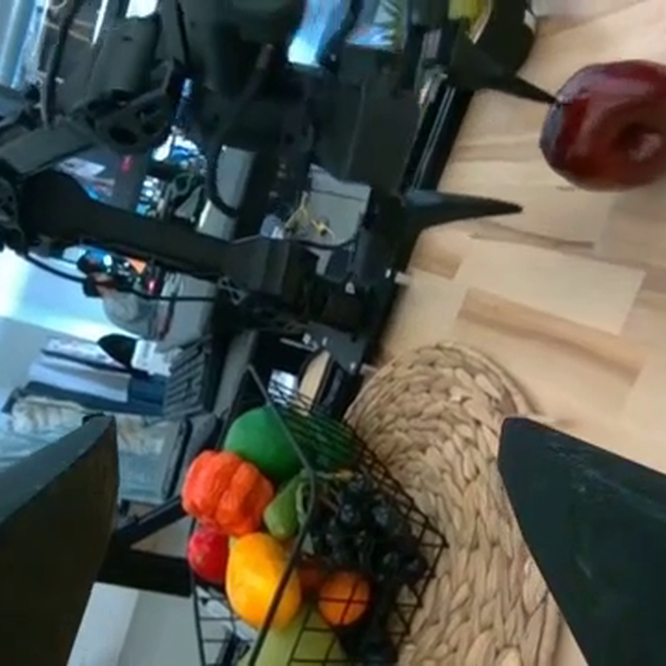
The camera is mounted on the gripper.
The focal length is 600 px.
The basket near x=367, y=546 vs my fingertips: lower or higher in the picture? lower
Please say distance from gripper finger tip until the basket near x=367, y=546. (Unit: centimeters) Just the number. 34.0
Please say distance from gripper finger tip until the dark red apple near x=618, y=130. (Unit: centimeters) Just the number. 32.1
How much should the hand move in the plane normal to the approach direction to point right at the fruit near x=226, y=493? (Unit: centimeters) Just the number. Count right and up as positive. -4.0, -23.8
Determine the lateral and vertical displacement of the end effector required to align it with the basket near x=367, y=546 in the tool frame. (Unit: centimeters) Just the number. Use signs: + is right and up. 6.3, -22.8
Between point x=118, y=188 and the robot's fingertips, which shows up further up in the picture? point x=118, y=188
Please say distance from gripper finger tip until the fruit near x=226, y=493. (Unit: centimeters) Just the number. 40.4
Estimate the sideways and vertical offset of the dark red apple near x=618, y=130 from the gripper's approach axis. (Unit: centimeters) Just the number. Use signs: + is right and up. 18.8, 4.8
